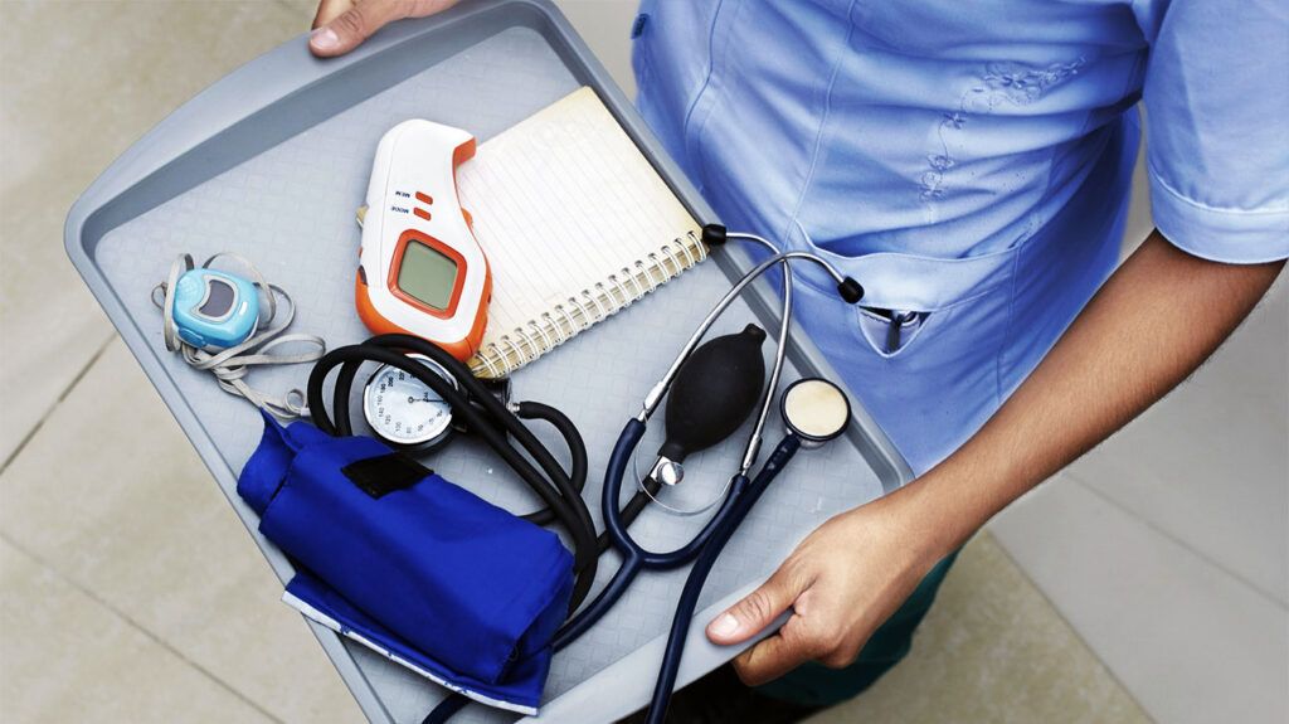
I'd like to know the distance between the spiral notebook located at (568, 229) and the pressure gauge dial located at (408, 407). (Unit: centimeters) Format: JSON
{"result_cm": 13.5}
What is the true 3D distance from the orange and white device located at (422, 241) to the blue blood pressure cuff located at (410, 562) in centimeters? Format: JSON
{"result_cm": 17.5}
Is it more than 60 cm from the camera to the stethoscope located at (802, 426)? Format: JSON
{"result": true}
